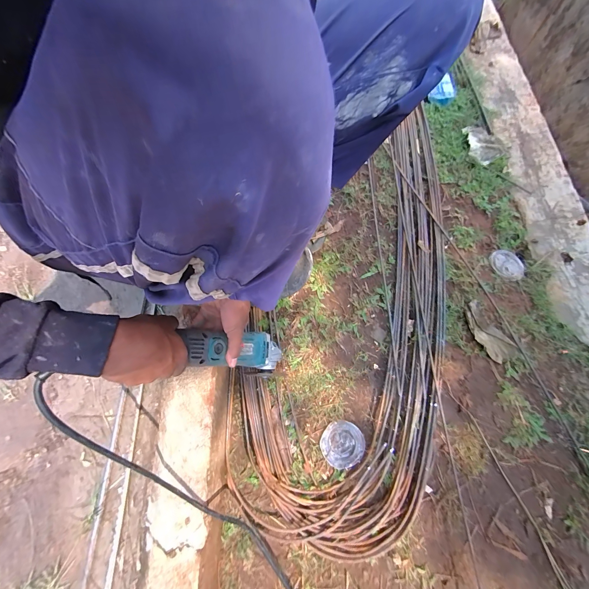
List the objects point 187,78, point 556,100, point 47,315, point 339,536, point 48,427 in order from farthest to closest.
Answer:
point 556,100 > point 48,427 > point 339,536 > point 47,315 > point 187,78

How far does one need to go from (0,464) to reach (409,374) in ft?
2.79

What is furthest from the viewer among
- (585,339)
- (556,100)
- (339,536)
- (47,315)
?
(556,100)

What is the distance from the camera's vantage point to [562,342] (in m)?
0.65

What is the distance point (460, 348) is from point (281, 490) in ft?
1.66

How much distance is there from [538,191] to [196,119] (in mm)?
1070

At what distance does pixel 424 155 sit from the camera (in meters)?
0.80

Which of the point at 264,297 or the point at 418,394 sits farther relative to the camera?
the point at 418,394

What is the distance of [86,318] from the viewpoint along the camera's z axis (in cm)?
26.5

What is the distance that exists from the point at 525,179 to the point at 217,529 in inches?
46.18

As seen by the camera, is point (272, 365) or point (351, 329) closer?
point (272, 365)

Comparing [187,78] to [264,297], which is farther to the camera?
[264,297]

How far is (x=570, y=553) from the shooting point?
51.3cm

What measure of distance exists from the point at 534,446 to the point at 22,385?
3.625 feet

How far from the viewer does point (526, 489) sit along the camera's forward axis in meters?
0.55

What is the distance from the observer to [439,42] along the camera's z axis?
30.7 centimetres

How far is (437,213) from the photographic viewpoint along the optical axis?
0.73 metres

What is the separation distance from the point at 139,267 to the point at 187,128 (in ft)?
0.23

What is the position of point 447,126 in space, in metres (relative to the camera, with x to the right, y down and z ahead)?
(0.483, -0.533, 0.848)

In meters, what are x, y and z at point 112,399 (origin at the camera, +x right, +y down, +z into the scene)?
(-0.382, 0.222, 0.563)

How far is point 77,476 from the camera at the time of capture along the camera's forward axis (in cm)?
52.0

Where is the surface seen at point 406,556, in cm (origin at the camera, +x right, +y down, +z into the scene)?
(21.3, 49.8, 50.8)

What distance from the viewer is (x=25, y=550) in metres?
0.47
